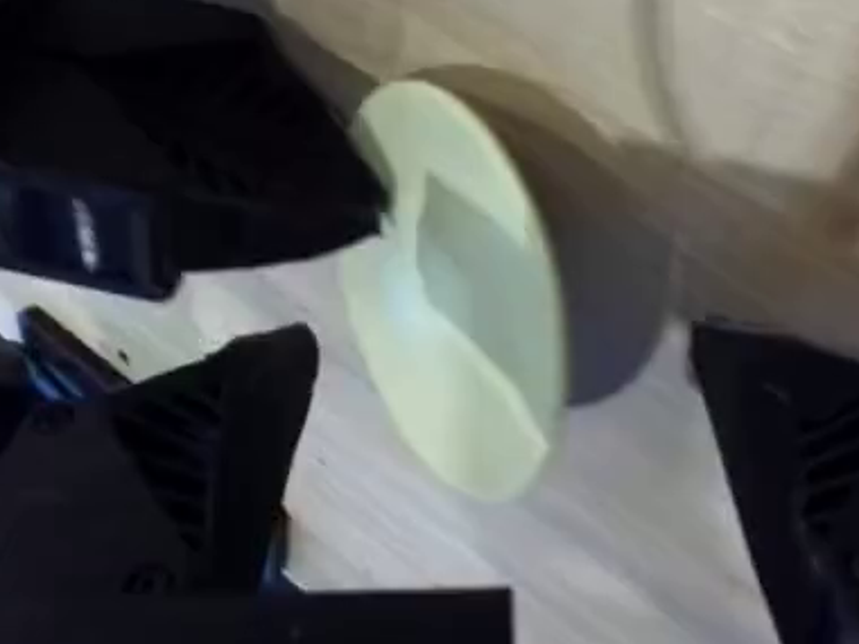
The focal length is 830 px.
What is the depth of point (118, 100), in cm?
21.1
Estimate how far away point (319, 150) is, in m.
0.234
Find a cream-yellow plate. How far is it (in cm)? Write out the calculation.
Location: (450, 283)
Edges: (410, 82), (493, 498)
Size in the image = sqrt((493 - 410)^2 + (498 - 82)^2) = 424 px
True size ≈ 11.3 cm
Depth = focal length * true size / size in the image = 830 * 11.3 / 424 = 22.1 cm
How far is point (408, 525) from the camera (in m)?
0.356
